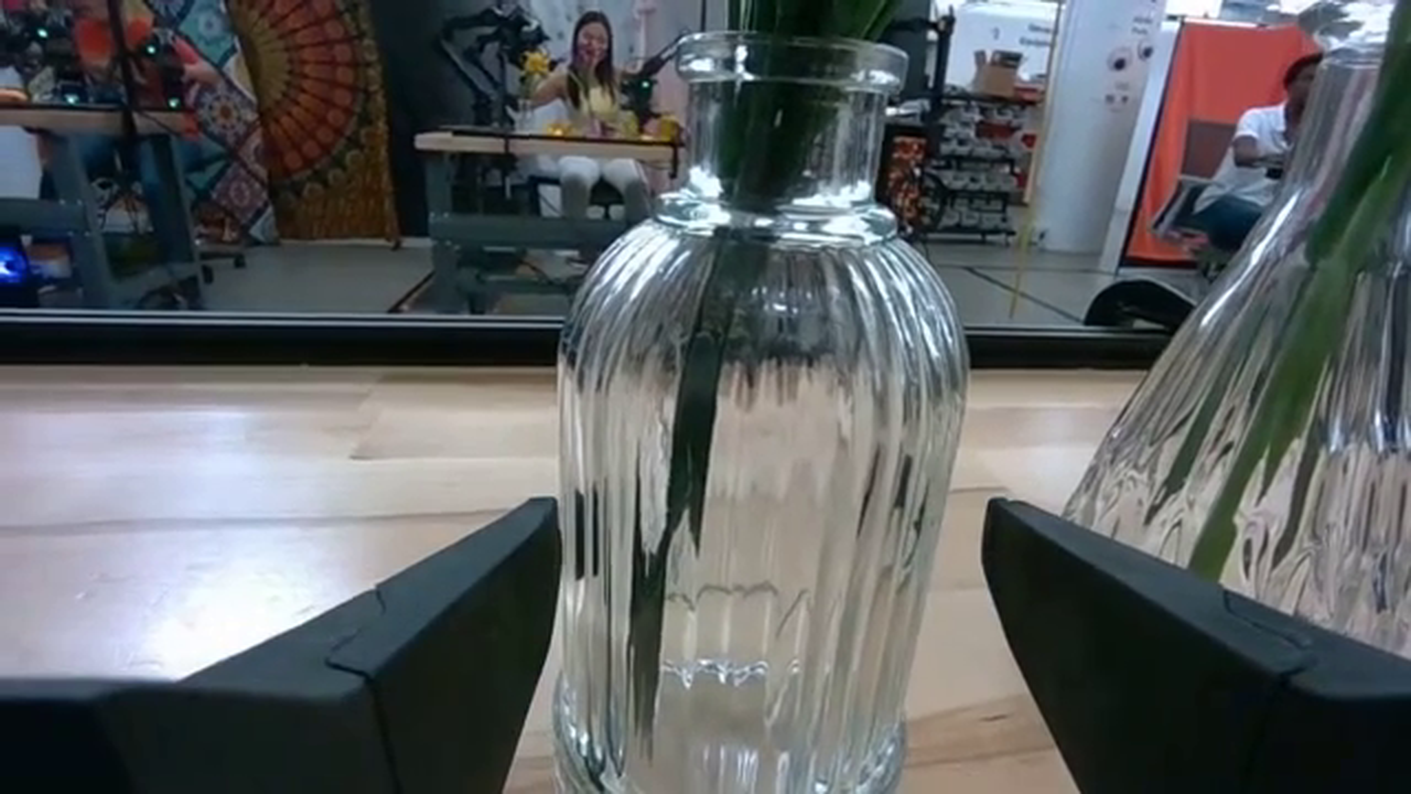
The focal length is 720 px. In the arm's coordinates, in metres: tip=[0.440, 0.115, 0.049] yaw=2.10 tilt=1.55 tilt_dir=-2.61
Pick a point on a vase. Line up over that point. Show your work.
Vase: at (761, 351)
Where the gripper would land: (777, 528)
Error right in the picture ≈ -0.007 m
Error up in the picture ≈ -0.011 m, after correcting for the viewing angle (in raw pixels, the point is above the landing spot)
Picture right, in the arm's axes = (cos(yaw), sin(yaw)) = (cos(2.10), sin(2.10)) = (-0.505, 0.863)
Picture up, in the arm's axes = (-sin(yaw), cos(yaw)) = (-0.863, -0.505)
Move = error right × picture right + error up × picture up = -0.007 × (-0.505, 0.863) + (-0.011) × (-0.863, -0.505) = (0.013, 0.000) m
Target = tip + move = (0.440, 0.115) + (0.013, 0.000) = (0.453, 0.115) m
Distance to move = √(0.013² + 0.000²) = 0.013 m
Lined up before moving (within 0.02 m)? 0.013 < 0.02, so yes
